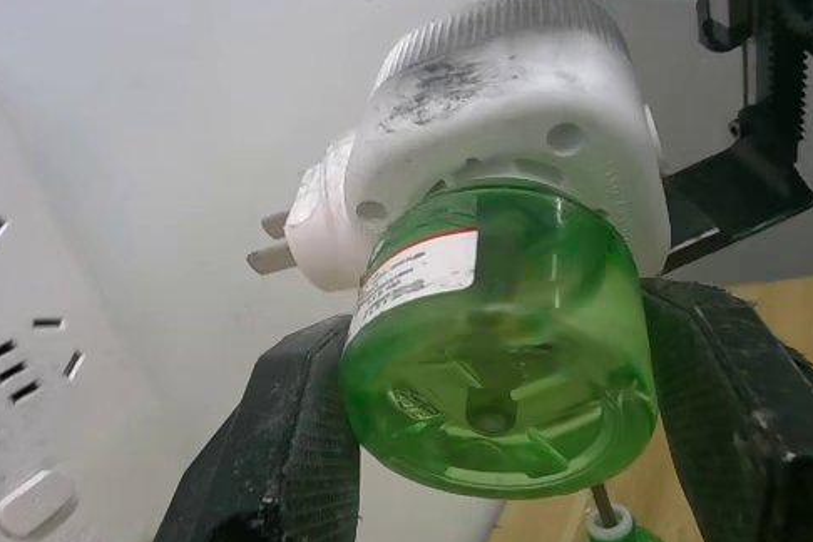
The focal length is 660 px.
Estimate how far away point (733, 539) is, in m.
0.071
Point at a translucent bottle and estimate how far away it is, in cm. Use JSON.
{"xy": [499, 377], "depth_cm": 8.4}
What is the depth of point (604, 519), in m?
0.332
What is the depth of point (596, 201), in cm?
10.6
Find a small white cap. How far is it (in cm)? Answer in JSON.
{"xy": [603, 532], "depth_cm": 33.0}
